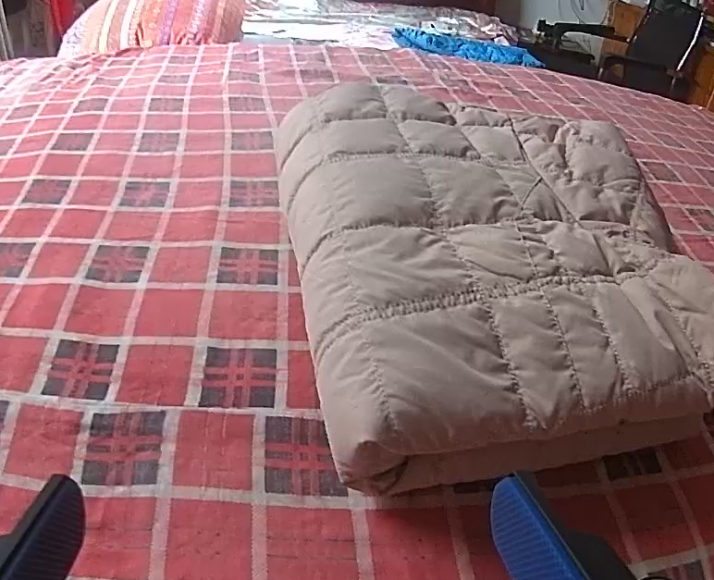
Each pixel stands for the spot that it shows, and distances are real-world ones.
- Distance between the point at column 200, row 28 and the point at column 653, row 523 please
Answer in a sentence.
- The estimated distance from the point at column 653, row 523 to the point at column 200, row 28 is 155 cm.
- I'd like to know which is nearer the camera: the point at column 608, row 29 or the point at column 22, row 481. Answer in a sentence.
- In the comparison between the point at column 608, row 29 and the point at column 22, row 481, the closer to the camera is the point at column 22, row 481.
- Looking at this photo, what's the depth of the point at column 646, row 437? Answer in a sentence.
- The point at column 646, row 437 lies at roughly 28 cm from the camera.
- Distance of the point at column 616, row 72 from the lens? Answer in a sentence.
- The z-distance from the camera to the point at column 616, row 72 is 231 cm.
